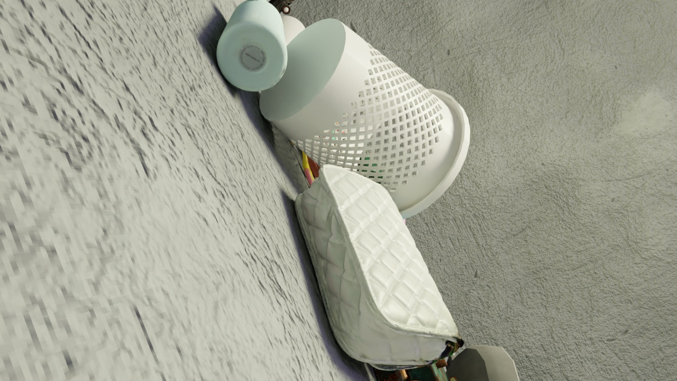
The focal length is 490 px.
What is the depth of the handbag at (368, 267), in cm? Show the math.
Endpoints: (324, 165), (424, 366)
Physical size ~ 22.1 cm
Size in the image = sqrt((424 - 324)**2 + (366 - 165)**2) = 225 px
Depth = focal length * physical size / size in the image = 490 * 22.1 / 225 = 48.1 cm
